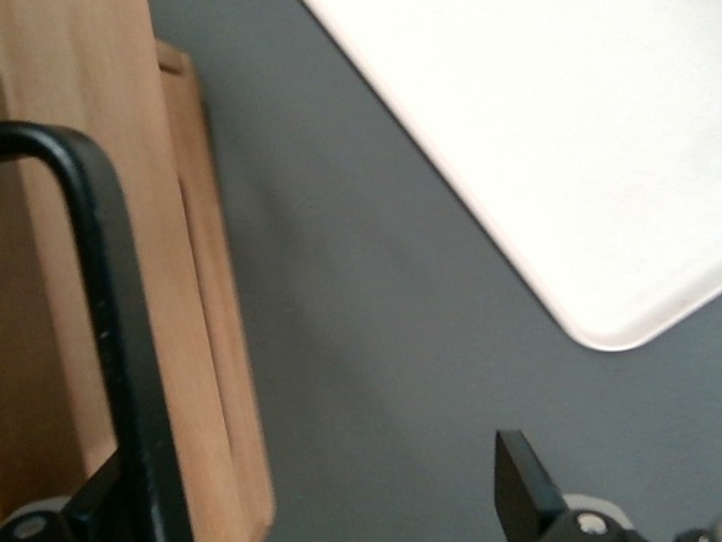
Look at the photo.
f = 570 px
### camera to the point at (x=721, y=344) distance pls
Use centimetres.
about 36.7 centimetres

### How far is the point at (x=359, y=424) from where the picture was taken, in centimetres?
about 41.7 centimetres

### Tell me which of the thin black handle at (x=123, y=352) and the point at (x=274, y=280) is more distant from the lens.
the point at (x=274, y=280)

